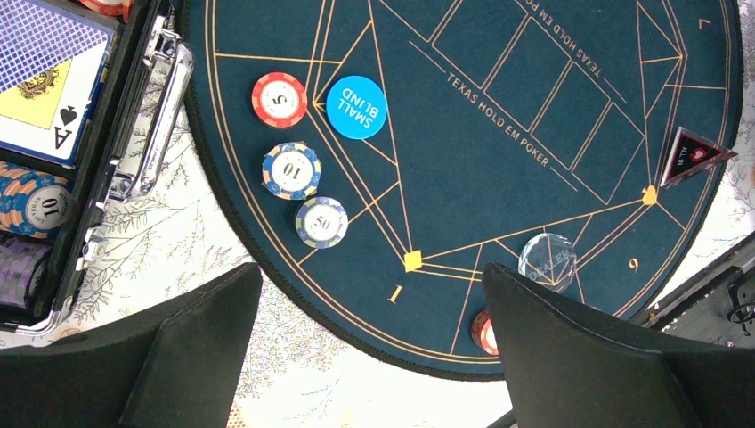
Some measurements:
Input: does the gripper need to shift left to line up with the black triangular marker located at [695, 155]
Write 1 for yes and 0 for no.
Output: 0
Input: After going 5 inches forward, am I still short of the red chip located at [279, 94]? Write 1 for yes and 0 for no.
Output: 1
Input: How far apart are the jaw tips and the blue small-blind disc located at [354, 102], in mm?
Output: Distance from the claw tips to the blue small-blind disc located at [354, 102] is estimated at 192 millimeters.
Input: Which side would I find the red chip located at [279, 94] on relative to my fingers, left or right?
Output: Relative to the end effector, the red chip located at [279, 94] falls on the left.
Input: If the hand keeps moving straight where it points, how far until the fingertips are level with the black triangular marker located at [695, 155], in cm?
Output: Measured along the approach axis, the fingertips are short of the black triangular marker located at [695, 155] by 23.2 centimeters.
